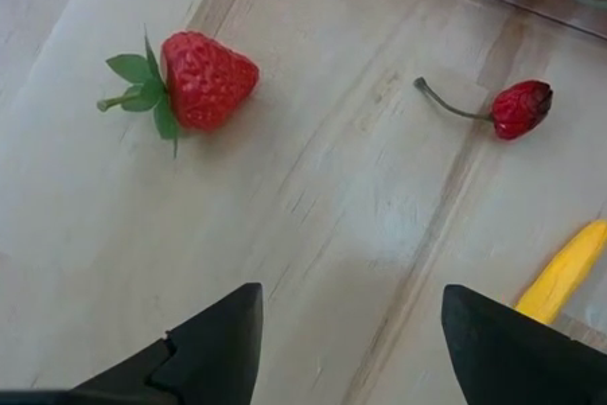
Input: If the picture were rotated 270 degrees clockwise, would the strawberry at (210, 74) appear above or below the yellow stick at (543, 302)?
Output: Below
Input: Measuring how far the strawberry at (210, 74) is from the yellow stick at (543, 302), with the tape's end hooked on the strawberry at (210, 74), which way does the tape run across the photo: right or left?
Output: Right
